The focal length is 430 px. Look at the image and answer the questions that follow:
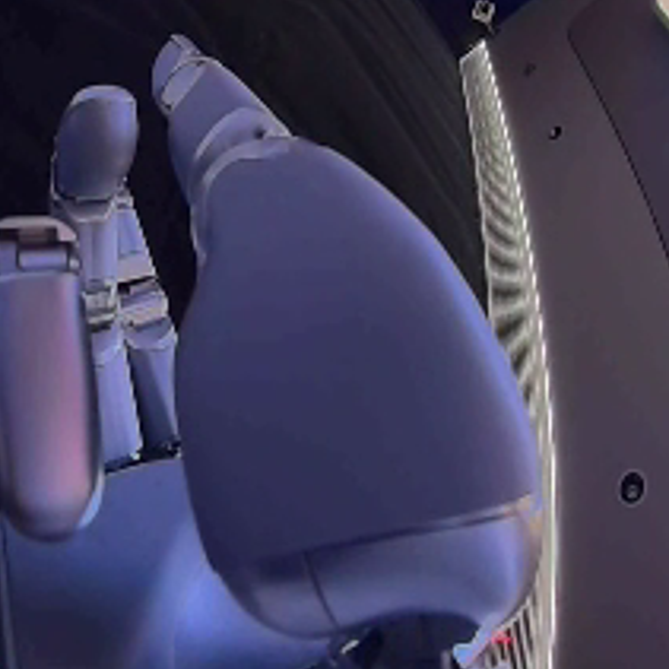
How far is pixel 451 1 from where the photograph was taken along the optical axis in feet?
7.92

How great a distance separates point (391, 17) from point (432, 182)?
0.82 meters

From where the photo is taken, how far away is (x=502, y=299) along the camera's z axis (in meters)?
1.73

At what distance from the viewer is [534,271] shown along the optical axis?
168.6 centimetres

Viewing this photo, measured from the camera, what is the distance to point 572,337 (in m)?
1.46

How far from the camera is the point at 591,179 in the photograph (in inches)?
65.86

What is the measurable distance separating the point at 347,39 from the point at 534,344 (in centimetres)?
113.4

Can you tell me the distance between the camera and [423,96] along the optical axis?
1.91 meters

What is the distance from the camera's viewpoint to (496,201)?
1.99 metres

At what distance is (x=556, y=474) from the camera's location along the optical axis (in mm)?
1288

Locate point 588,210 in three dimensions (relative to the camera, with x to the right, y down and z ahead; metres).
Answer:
(1.062, -0.340, 1.627)

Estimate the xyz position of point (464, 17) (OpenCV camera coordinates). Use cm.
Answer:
(95.5, -159.3, 249.0)

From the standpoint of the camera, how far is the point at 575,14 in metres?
2.15

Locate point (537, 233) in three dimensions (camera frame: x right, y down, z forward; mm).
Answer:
(878, -301, 1754)

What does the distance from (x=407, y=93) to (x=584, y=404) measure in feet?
3.98
